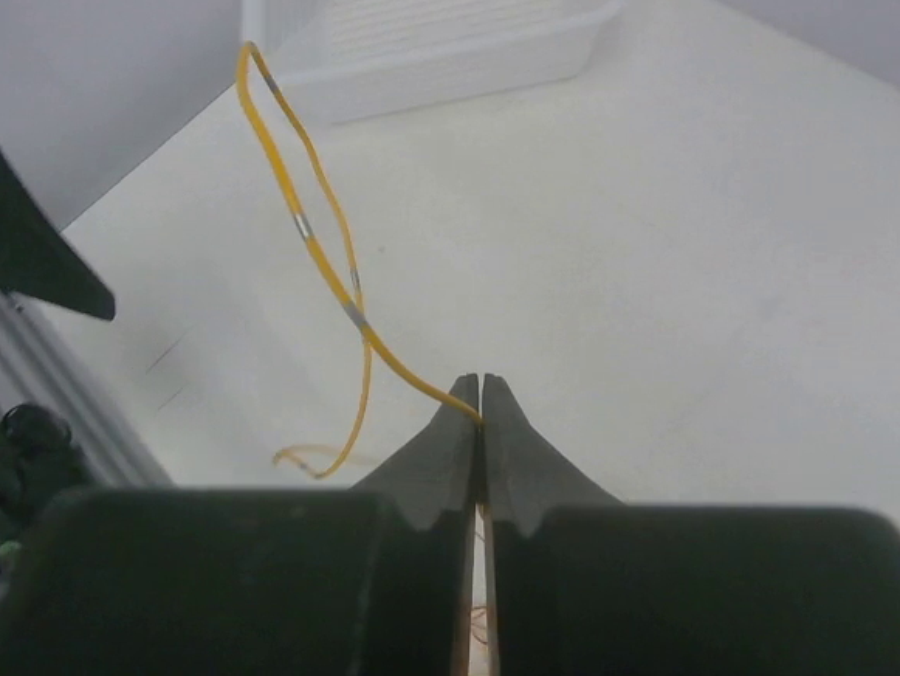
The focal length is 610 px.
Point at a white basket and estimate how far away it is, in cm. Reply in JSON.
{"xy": [367, 31], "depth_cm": 69.7}
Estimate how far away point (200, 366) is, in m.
0.56
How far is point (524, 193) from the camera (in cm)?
58.5
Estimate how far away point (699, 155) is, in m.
0.58
